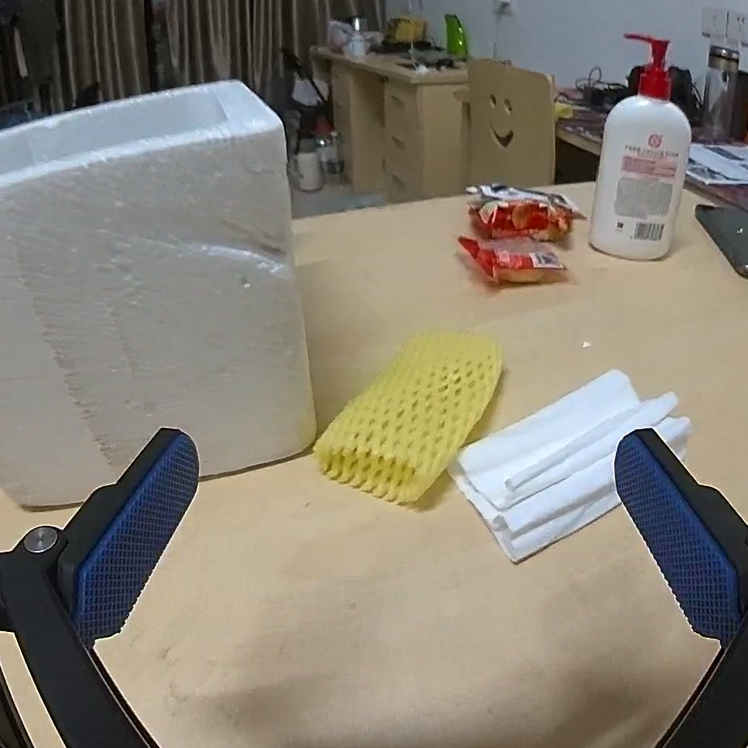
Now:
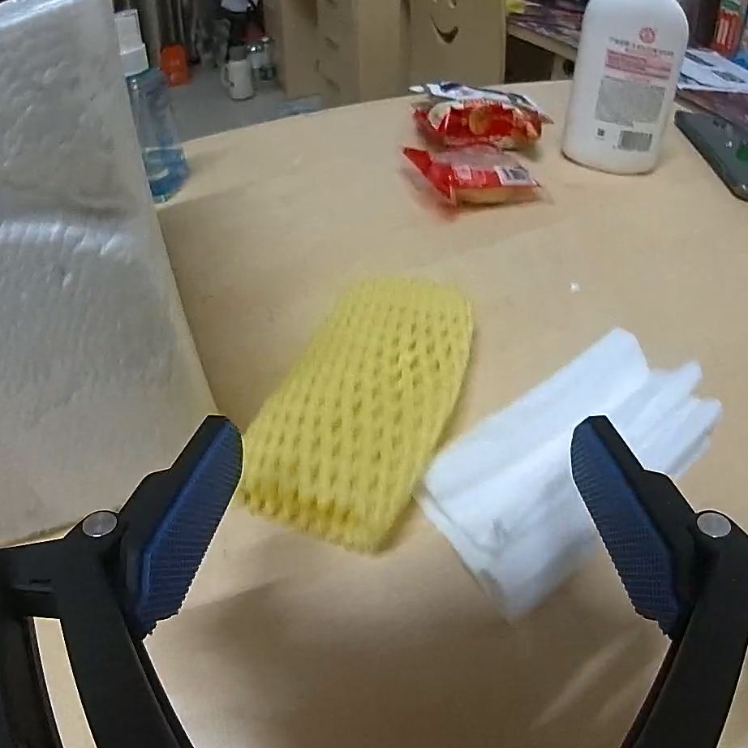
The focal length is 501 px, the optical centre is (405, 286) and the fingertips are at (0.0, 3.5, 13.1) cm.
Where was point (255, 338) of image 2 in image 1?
[338, 366]
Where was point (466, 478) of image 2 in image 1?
[489, 462]
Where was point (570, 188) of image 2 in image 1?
[594, 271]
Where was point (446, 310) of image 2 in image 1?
[483, 349]
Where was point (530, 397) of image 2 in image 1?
[541, 412]
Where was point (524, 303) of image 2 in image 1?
[545, 355]
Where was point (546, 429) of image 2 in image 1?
[553, 432]
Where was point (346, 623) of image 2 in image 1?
[391, 556]
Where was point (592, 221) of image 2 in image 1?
[609, 297]
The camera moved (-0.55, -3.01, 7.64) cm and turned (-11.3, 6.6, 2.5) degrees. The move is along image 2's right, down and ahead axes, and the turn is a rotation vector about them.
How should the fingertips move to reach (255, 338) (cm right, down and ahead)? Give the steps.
Same point in image 1: (338, 366)
Lens distortion: small
Without the rotation = (338, 366) rotated by (11.3, -6.6, -2.5) degrees = (281, 271)
Shift in y = 271 - 338 = -67 px
Pixels from centre = 271 - 286 = -15 px
Depth = (focal length * move down - pixels from centre * move ahead) / shift = (501 * (-3.01) - (-15) * 7.64) / (-67) = (-1508.01 - (-114.6)) / (-67) = -1393.41 / (-67) = 20.8 cm
Right of the camera: about -6.5 cm
Down from the camera: about 2.3 cm
Offset = (right, down, depth) - fingertips = (-6.5, 2.3, 20.8) - (0.0, 3.5, 13.1) = (-6.5, -1.2, 7.7) cm
Between the fingers? no
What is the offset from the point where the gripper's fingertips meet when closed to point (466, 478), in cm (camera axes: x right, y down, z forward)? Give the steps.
Same point in image 1: (489, 462)
Lens distortion: small
Without the rotation = (489, 462) rotated by (11.3, -6.6, -2.5) degrees = (433, 353)
Shift in y = 353 - 478 = -125 px
Pixels from centre = 353 - 286 = 67 px
Depth = (focal length * move down - pixels from centre * move ahead) / shift = (501 * (-3.01) - 67 * 7.64) / (-125) = (-1508.01 - 511.88) / (-125) = -2019.89 / (-125) = 16.2 cm
Right of the camera: about 2.1 cm
Down from the camera: about 6.6 cm
Offset = (right, down, depth) - fingertips = (2.1, 6.6, 16.2) - (0.0, 3.5, 13.1) = (2.1, 3.1, 3.1) cm
Between the fingers? no
